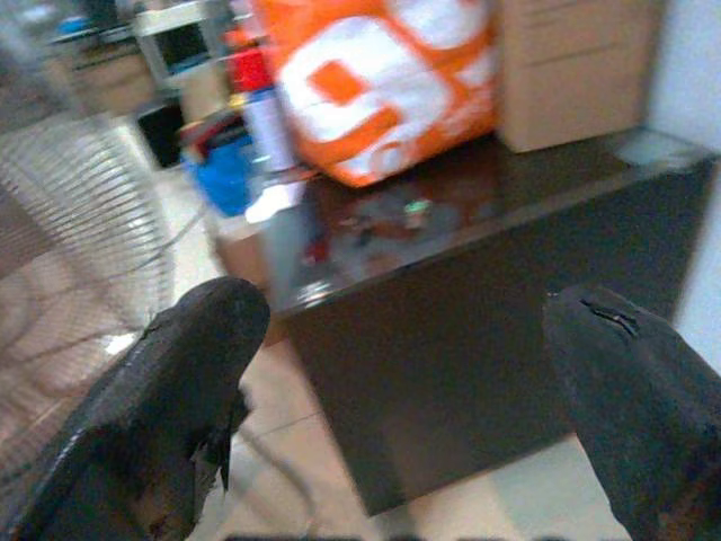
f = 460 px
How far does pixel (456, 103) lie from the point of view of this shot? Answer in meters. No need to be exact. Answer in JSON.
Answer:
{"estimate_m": 0.60}
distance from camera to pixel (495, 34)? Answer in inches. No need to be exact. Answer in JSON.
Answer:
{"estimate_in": 23}
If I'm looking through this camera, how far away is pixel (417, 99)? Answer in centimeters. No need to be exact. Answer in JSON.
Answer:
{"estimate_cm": 58}
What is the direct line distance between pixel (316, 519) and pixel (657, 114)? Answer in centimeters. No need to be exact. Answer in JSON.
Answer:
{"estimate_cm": 82}
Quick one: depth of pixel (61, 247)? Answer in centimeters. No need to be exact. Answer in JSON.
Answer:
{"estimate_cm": 57}
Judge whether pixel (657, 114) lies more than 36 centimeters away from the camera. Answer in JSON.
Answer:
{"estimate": true}
